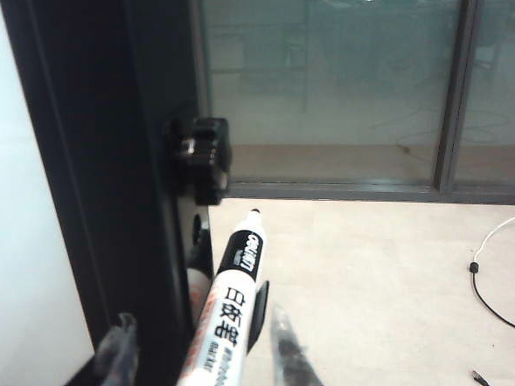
### Robot self-check: advance 1.3in in gripper direction; still short of the black knob seen at (x=205, y=152)? Write 1 for yes and 0 for no.
0

### How much should the claw move across and up or down to aim at the black knob seen at (x=205, y=152) in inches?
0.0 to the right; 1.5 up

